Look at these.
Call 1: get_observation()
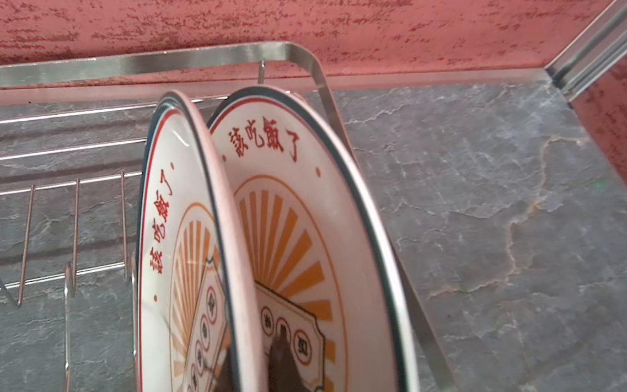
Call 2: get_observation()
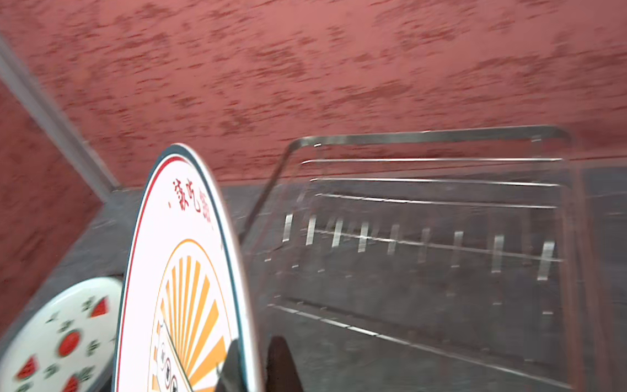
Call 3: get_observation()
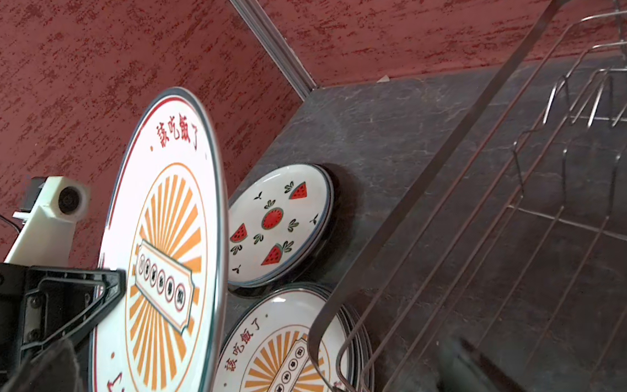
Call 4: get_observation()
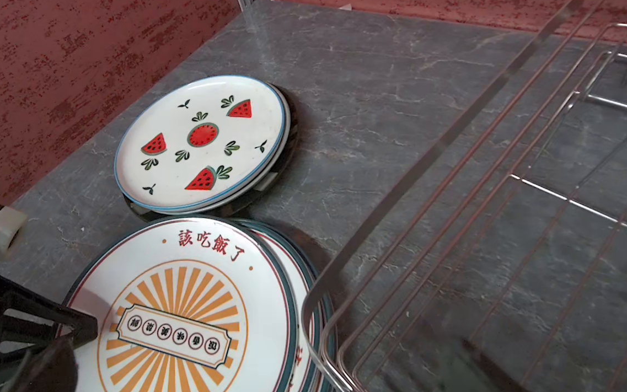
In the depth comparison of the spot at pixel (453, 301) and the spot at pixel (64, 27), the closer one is the spot at pixel (453, 301).
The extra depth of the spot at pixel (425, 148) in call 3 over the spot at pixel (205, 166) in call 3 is 365 millimeters.
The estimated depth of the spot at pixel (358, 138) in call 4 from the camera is 420 millimeters.
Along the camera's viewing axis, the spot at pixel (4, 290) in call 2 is 651 millimeters out.
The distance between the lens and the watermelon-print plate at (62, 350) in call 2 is 502 millimeters.
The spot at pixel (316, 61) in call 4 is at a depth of 520 millimeters.
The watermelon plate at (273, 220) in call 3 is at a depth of 565 millimeters.
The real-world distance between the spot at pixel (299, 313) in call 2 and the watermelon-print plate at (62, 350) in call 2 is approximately 346 millimeters.
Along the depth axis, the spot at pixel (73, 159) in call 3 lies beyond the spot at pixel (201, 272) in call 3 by 459 millimeters.
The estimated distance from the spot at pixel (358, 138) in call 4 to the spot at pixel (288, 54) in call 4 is 208 millimeters.
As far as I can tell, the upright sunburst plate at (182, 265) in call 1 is 171 millimeters from the camera.
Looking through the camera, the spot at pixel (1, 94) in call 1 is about 275 millimeters away.
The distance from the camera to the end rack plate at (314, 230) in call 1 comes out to 126 millimeters.
